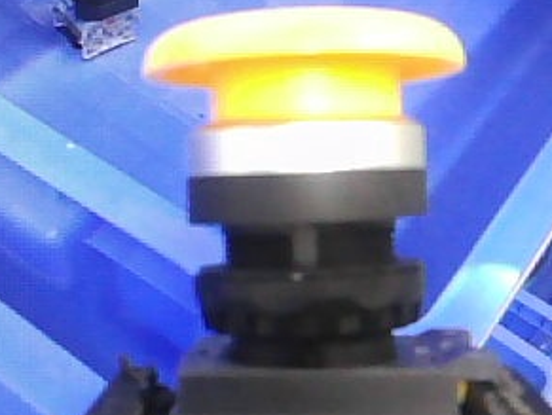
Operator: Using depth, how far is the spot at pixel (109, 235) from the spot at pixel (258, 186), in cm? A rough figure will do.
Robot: 16 cm
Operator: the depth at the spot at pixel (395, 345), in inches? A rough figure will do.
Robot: 4 in
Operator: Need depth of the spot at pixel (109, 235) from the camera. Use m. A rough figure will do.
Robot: 0.26 m
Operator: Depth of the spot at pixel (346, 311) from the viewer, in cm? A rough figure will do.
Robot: 10 cm
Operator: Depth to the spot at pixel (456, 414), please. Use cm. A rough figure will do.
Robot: 10 cm
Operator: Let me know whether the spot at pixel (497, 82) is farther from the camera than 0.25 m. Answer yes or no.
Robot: yes
